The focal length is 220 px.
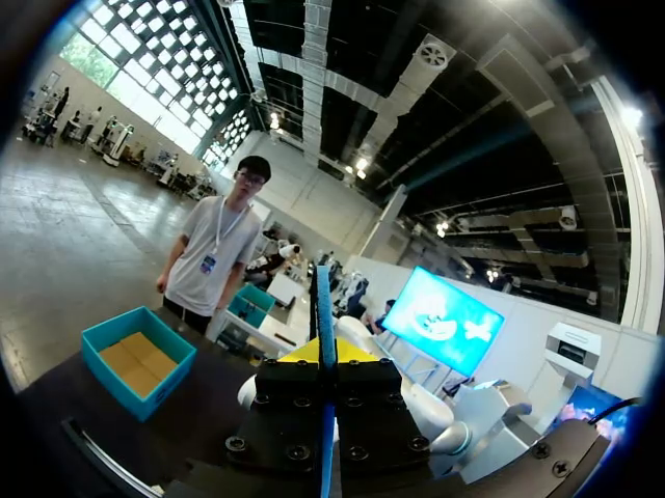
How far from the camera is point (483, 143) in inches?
109.24

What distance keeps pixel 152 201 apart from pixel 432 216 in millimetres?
8450

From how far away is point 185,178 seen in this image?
20.781 feet

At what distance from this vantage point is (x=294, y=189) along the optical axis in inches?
305.00

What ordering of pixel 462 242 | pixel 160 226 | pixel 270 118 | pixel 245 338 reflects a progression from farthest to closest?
pixel 270 118, pixel 462 242, pixel 160 226, pixel 245 338

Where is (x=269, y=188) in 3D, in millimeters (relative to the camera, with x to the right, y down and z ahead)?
(-2286, -2460, 7736)

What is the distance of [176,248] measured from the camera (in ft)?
3.60

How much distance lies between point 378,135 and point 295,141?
384.7cm

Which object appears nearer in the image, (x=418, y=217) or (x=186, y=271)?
(x=186, y=271)

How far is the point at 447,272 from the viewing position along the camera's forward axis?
688.2cm

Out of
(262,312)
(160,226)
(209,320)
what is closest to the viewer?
(209,320)

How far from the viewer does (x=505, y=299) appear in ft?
8.07

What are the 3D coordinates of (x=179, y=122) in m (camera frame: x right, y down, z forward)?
(-4.990, -4.324, 4.966)

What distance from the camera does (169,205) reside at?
16.882 ft

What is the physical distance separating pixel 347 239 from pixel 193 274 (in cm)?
660.9

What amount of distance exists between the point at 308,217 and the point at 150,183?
242.57 inches

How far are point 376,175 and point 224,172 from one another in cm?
577.2

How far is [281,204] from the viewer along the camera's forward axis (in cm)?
769.7

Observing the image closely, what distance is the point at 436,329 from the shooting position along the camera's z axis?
1732 millimetres

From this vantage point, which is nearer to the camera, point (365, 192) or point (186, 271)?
point (186, 271)

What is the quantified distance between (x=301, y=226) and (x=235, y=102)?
18.400 ft

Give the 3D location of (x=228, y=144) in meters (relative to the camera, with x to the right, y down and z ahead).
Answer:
(-4.080, -4.349, 7.264)
